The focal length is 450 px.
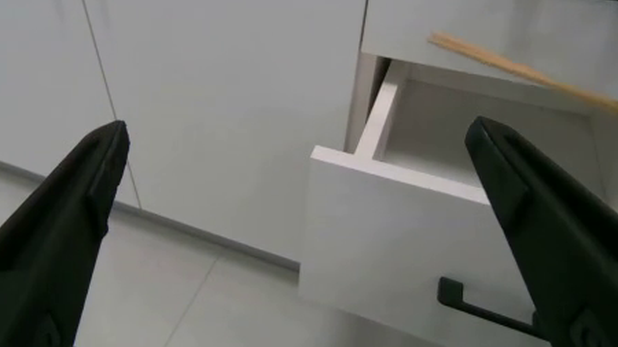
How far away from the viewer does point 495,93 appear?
73.4 cm

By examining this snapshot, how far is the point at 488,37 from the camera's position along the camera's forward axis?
461 mm

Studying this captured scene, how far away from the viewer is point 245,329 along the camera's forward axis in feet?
2.620

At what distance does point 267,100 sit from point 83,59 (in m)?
0.300

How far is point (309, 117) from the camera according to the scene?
0.583m

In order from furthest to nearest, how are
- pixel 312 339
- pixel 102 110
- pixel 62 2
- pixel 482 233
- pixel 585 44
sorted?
pixel 312 339, pixel 102 110, pixel 62 2, pixel 585 44, pixel 482 233

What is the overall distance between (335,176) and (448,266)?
12.8 cm

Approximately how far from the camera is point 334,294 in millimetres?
485

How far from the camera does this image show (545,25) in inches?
17.27

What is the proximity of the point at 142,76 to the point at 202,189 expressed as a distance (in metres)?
0.213

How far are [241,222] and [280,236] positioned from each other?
0.073 metres

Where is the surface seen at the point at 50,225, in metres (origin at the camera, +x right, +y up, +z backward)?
(-0.052, -0.011, -0.086)

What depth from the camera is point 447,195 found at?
35.9cm

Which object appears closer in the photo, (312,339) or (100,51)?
(100,51)

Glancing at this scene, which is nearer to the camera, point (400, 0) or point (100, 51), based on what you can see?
point (400, 0)

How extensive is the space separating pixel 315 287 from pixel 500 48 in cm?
31.2

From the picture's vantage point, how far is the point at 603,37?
432 mm

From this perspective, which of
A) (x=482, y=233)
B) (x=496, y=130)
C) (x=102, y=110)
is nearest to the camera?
(x=496, y=130)

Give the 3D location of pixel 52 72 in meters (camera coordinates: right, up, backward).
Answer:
(-0.411, 0.163, -0.677)

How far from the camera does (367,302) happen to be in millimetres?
477

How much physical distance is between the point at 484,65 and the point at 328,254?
254 mm

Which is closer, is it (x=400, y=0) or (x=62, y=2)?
(x=400, y=0)

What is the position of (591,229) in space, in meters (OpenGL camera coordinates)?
(0.056, -0.011, -0.094)
